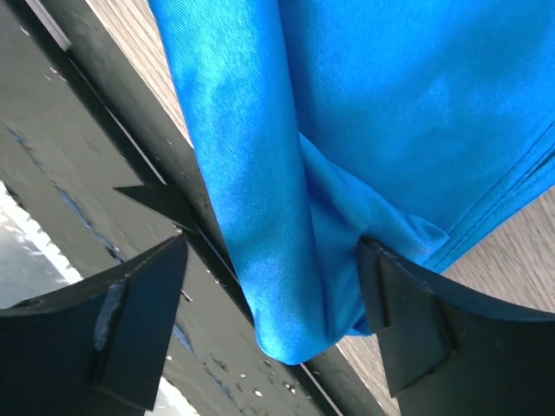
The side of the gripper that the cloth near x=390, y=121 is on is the right.
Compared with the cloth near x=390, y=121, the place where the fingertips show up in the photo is lower.
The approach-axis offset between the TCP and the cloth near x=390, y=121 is 2.7 cm.
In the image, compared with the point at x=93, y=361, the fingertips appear higher.
